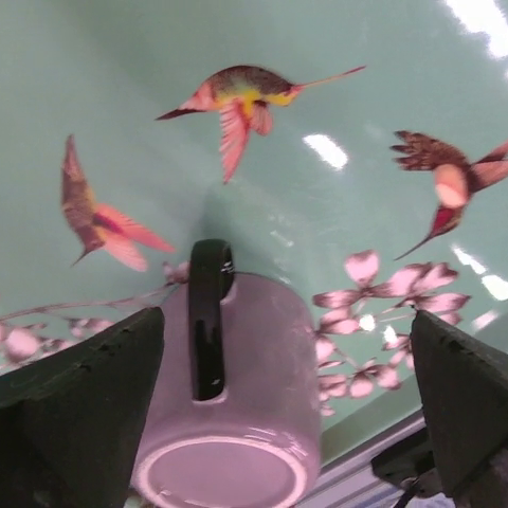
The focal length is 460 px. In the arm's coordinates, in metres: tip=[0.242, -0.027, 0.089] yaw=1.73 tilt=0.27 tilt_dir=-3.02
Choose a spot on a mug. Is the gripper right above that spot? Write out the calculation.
Mug: pixel (253, 392)
Spot straight below the gripper: (285, 206)
Error right in the image ≈ -0.013 m
Error up in the image ≈ -0.043 m
Image right, in the arm's axes = (cos(yaw), sin(yaw)) = (cos(1.73), sin(1.73)) = (-0.159, 0.987)
Image up, in the arm's axes = (-sin(yaw), cos(yaw)) = (-0.987, -0.159)
Move = error right × image right + error up × image up = -0.013 × (-0.159, 0.987) + (-0.043) × (-0.987, -0.159) = (0.045, -0.006) m
Target = tip + move = (0.242, -0.027) + (0.045, -0.006) = (0.287, -0.033) m
Length of the move = √(0.045² + (-0.006)²) = 0.045 m
Lined up (within 0.02 m)? 0.045 ≥ 0.02, so no
